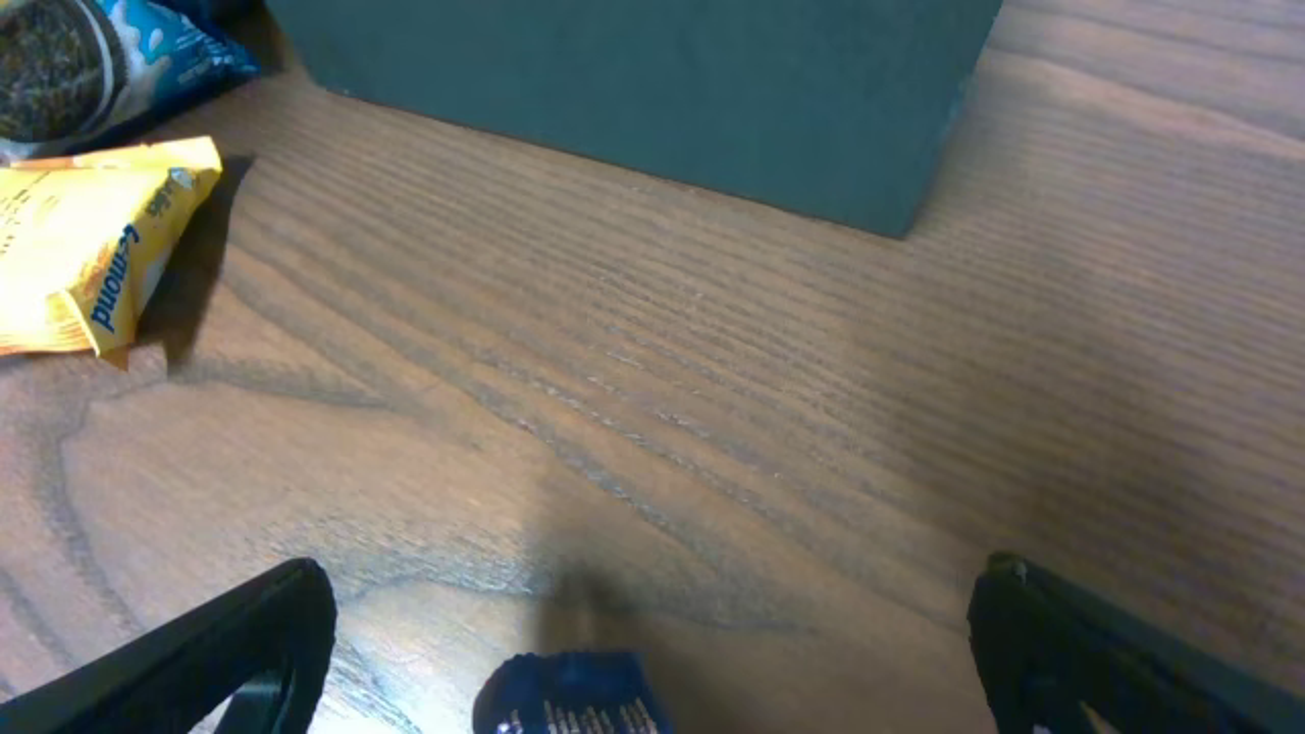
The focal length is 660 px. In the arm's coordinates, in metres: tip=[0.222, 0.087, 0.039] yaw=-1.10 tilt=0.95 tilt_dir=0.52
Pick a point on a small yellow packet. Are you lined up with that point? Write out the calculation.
Small yellow packet: pixel (96, 206)
Spot straight below the gripper: (662, 649)
Error right in the image ≈ -0.150 m
Error up in the image ≈ 0.106 m
Image right, in the arm's axes = (cos(yaw), sin(yaw)) = (cos(-1.10), sin(-1.10)) = (0.454, -0.891)
Image up, in the arm's axes = (-sin(yaw), cos(yaw)) = (0.891, 0.454)
Move = error right × image right + error up × image up = -0.150 × (0.454, -0.891) + 0.106 × (0.891, 0.454) = (0.026, 0.182) m
New position = tip + move = (0.222, 0.087) + (0.026, 0.182) = (0.248, 0.269) m
Distance to move = √(0.026² + 0.182²) = 0.184 m
Lined up (within 0.02 m)? 0.184 ≥ 0.02, so no
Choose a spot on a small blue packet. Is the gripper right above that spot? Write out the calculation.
Small blue packet: pixel (573, 692)
Spot straight below the gripper: (662, 649)
Error right in the image ≈ -0.015 m
Error up in the image ≈ -0.009 m
Image right, in the arm's axes = (cos(yaw), sin(yaw)) = (cos(-1.10), sin(-1.10)) = (0.454, -0.891)
Image up, in the arm's axes = (-sin(yaw), cos(yaw)) = (0.891, 0.454)
Move = error right × image right + error up × image up = -0.015 × (0.454, -0.891) + (-0.009) × (0.891, 0.454) = (-0.015, 0.009) m
New position = tip + move = (0.222, 0.087) + (-0.015, 0.009) = (0.207, 0.096) m
Distance to move = √((-0.015)² + 0.009²) = 0.017 m
Lined up (within 0.02 m)? 0.017 < 0.02, so yes
